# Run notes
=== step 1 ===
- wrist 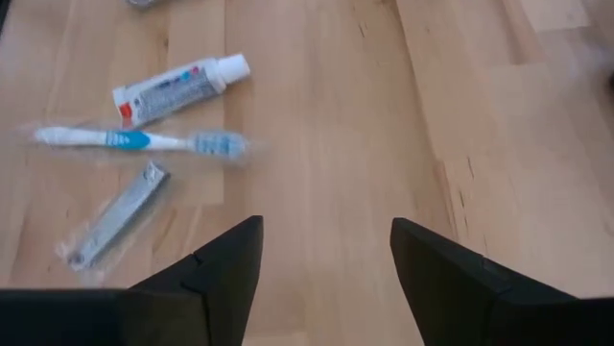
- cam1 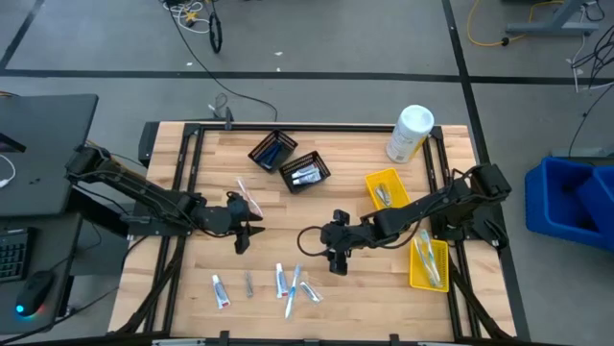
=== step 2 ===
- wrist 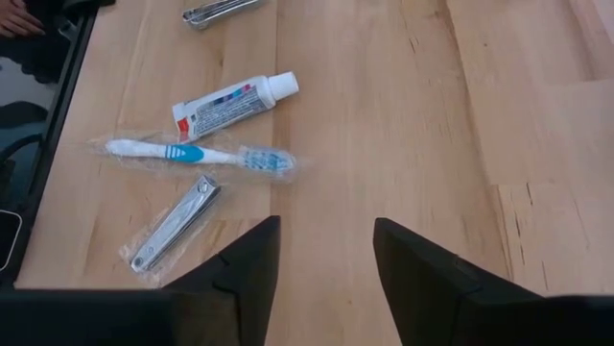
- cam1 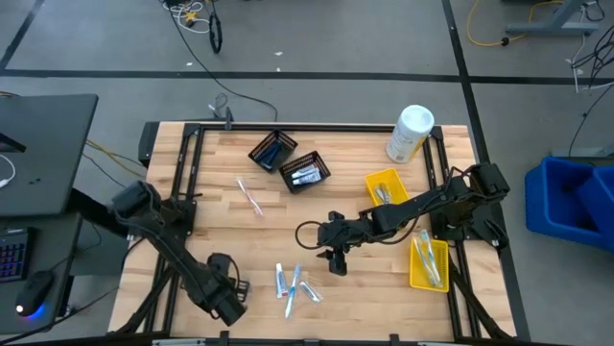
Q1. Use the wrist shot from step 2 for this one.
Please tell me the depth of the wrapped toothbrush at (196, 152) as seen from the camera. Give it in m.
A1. Approximately 0.226 m.

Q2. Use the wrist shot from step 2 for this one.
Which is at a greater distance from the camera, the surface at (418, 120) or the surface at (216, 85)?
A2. The surface at (216, 85).

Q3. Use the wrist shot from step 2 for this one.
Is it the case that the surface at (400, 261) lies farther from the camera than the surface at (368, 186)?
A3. No.

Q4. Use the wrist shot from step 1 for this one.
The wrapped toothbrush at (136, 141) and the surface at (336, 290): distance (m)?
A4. Approximately 0.162 m.

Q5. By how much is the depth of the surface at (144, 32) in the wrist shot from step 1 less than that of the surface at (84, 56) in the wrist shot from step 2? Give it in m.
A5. 0.047 m.

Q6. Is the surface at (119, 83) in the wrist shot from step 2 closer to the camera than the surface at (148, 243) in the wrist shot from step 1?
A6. No.

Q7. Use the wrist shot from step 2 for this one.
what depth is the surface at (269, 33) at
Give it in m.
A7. Approximately 0.265 m.

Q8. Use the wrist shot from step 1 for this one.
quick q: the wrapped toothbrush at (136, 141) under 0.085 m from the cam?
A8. No.

